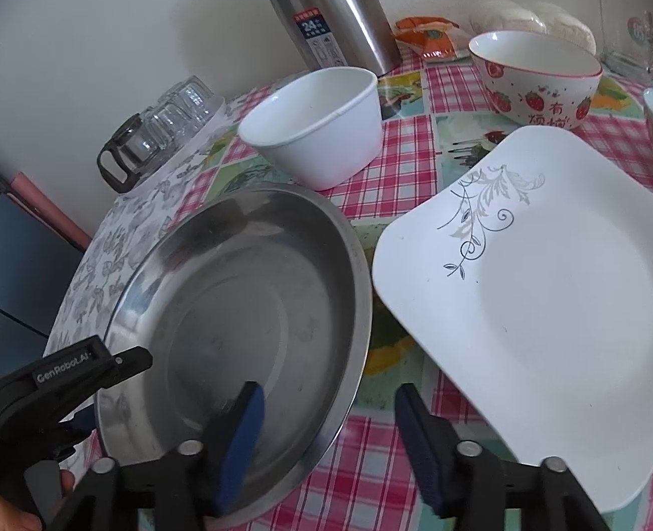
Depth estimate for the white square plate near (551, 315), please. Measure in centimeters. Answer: 11.7
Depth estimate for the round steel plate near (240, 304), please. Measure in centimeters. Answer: 20.9
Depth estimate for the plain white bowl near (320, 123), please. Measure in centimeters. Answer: 18.5
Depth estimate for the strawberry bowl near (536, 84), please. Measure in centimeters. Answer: 14.7
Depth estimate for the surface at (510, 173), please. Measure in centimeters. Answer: 15.5
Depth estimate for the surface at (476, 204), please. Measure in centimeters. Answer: 15.7
